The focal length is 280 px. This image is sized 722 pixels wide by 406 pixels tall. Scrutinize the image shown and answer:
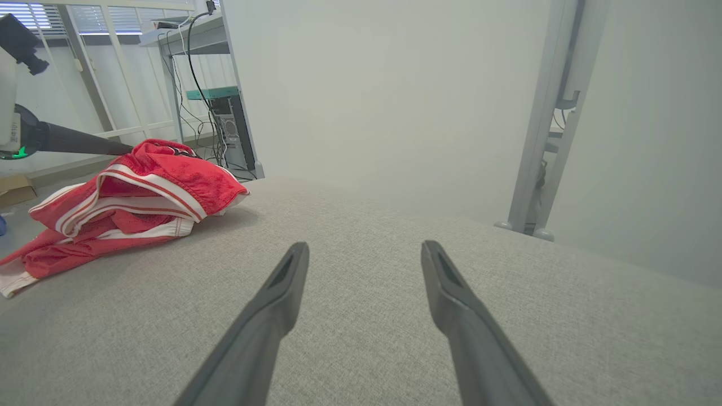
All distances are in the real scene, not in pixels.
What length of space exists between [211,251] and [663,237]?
68.0cm

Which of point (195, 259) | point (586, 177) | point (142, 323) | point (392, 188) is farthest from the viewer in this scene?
point (392, 188)

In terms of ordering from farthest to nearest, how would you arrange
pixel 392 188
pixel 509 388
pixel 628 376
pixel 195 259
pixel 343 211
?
pixel 392 188, pixel 343 211, pixel 195 259, pixel 628 376, pixel 509 388

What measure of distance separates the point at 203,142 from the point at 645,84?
260.6cm

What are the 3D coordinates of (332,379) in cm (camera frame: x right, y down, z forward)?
(-1.7, 9.2, 16.6)

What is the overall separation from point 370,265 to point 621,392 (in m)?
0.187

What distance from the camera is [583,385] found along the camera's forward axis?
15.0 centimetres

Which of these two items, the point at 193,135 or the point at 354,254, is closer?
the point at 354,254

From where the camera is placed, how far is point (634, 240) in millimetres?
468

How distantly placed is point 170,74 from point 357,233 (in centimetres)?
181.8

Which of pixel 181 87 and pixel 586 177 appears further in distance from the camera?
pixel 181 87

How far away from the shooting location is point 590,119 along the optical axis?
0.446 meters

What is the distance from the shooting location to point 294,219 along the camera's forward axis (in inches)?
14.41

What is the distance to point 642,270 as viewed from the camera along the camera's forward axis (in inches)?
9.60

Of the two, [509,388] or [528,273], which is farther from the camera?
[528,273]

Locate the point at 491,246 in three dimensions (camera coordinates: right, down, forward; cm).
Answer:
(13.6, 2.2, 29.1)

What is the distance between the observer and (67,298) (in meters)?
0.260

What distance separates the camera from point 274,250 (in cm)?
29.6

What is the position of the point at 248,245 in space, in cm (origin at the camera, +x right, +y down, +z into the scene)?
(-12.5, 2.2, 31.1)

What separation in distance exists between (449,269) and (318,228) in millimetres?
262

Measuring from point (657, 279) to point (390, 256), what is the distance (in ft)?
0.770

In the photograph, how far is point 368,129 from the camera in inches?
28.88

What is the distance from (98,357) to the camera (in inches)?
7.73
